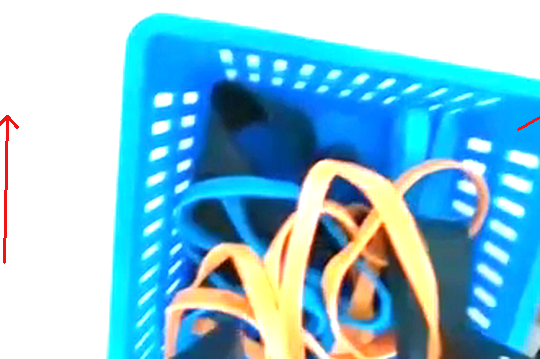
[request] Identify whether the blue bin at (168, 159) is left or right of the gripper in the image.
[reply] That's left.
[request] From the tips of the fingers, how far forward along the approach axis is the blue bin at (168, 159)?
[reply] 5.5 centimeters from the fingertips.
